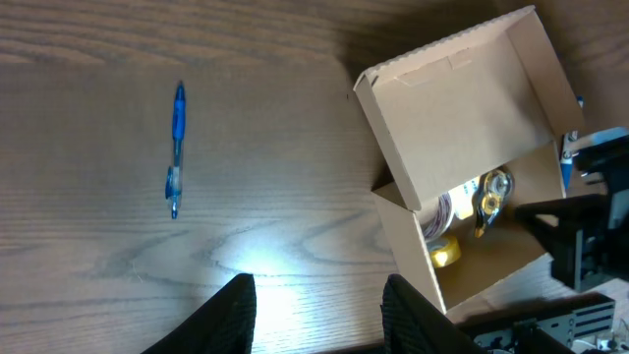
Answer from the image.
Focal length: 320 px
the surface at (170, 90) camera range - 33 cm
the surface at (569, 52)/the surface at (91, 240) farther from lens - the surface at (569, 52)
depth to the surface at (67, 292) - 34 cm
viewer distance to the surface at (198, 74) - 34 cm
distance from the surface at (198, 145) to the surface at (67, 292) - 21 cm
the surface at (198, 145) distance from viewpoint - 35 cm
